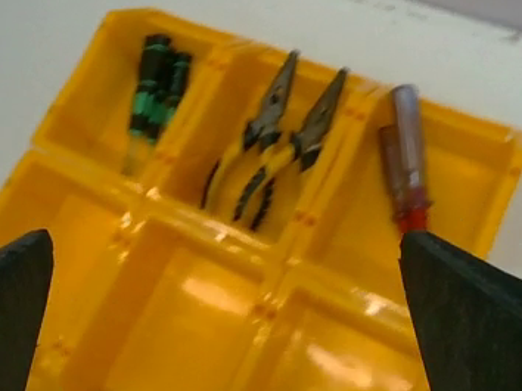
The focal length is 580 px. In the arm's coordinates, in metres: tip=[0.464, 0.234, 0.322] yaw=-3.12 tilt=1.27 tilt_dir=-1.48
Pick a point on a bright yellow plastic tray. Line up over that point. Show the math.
Bright yellow plastic tray: at (242, 365)
Spot straight below the gripper: (320, 355)
Gap right in the image ≈ -0.046 m
Gap up in the image ≈ -0.010 m
Image right, in the arm's axes = (cos(yaw), sin(yaw)) = (cos(-3.12), sin(-3.12)) = (-1.000, -0.022)
Image up, in the arm's axes = (-sin(yaw), cos(yaw)) = (0.022, -1.000)
Move = gap right × image right + gap up × image up = -0.046 × (-1.000, -0.022) + (-0.010) × (0.022, -1.000) = (0.046, 0.011) m
Goal = tip + move = (0.464, 0.234) + (0.046, 0.011) = (0.510, 0.245) m
Length of the move = √(0.046² + 0.011²) = 0.047 m
Lined up already (within 0.02 m)? 0.047 ≥ 0.02, so no
